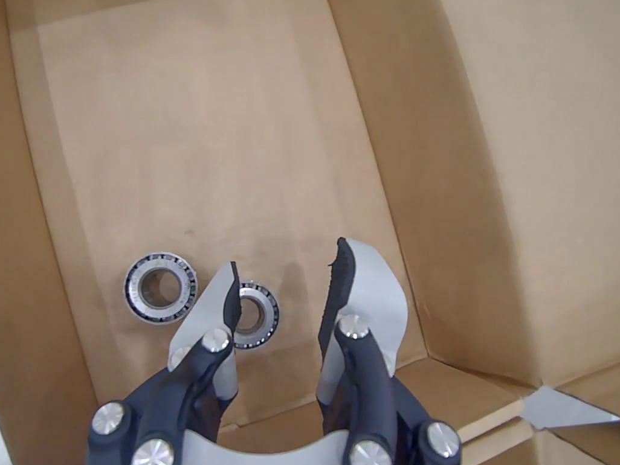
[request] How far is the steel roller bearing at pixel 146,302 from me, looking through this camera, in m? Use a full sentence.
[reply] The depth of the steel roller bearing at pixel 146,302 is 0.151 meters.
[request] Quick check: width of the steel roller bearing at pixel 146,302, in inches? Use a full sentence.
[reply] The width across the steel roller bearing at pixel 146,302 works out to 1.5 inches.
